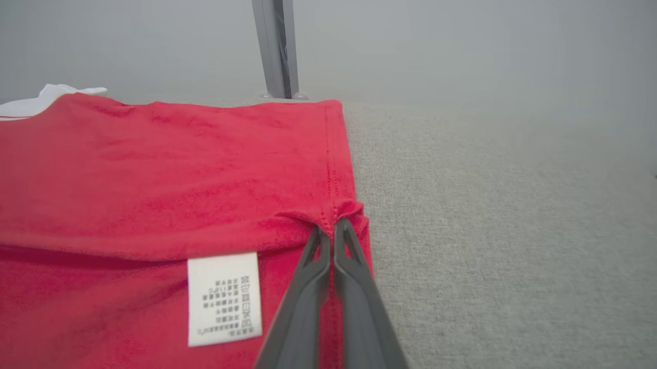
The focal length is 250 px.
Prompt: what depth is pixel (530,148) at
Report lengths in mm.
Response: 203 mm

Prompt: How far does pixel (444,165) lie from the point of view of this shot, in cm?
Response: 18.8 cm

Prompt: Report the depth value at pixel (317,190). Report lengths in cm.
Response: 16.0 cm

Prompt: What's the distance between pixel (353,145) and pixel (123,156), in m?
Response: 0.169 m

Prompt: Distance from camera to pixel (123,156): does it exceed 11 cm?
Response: yes

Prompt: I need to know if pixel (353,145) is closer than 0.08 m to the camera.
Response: no

